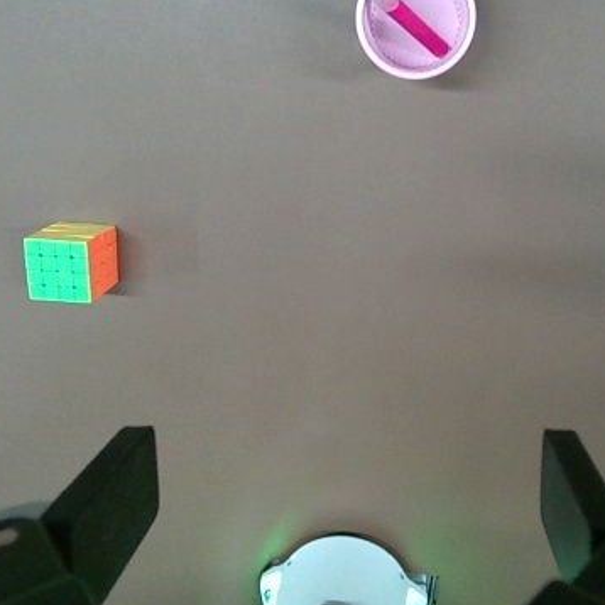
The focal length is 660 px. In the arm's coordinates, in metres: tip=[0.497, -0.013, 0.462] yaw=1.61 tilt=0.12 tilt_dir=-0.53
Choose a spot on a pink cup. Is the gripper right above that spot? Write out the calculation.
Pink cup: at (457, 43)
Where the gripper would land: (409, 197)
Error right in the picture ≈ 0.043 m
Error up in the picture ≈ 0.134 m
Picture right, in the arm's axes = (cos(yaw), sin(yaw)) = (cos(1.61), sin(1.61)) = (-0.039, 0.999)
Picture up, in the arm's axes = (-sin(yaw), cos(yaw)) = (-0.999, -0.039)
Move = error right × picture right + error up × picture up = 0.043 × (-0.039, 0.999) + 0.134 × (-0.999, -0.039) = (-0.136, 0.038) m
New position = tip + move = (0.497, -0.013) + (-0.136, 0.038) = (0.361, 0.025) m
Distance to move = √((-0.136)² + 0.038²) = 0.141 m
Lined up (within 0.02 m)? 0.141 ≥ 0.02, so no
